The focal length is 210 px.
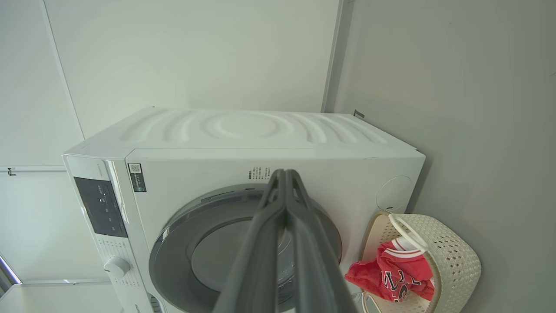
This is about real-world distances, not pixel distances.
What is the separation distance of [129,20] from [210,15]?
0.242 m

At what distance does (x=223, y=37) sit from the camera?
669mm

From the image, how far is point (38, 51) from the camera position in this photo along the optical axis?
604mm

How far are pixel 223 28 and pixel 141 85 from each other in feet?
1.074

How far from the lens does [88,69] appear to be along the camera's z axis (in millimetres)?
657

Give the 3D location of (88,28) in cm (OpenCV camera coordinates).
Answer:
(-56.0, -37.9, 61.3)

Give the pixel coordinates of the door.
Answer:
[173,256]

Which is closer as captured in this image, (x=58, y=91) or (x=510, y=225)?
(x=510, y=225)

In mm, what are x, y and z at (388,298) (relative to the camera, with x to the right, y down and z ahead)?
(233, 294, 431)

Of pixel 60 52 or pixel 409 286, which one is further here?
pixel 60 52

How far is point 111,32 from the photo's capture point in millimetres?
627

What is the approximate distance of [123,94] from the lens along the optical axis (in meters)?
0.702

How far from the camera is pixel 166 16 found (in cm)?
63.7

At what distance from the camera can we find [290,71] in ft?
2.486

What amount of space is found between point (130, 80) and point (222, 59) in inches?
12.16

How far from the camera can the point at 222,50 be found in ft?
2.246

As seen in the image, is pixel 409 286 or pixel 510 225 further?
pixel 409 286

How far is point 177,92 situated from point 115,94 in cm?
20.1
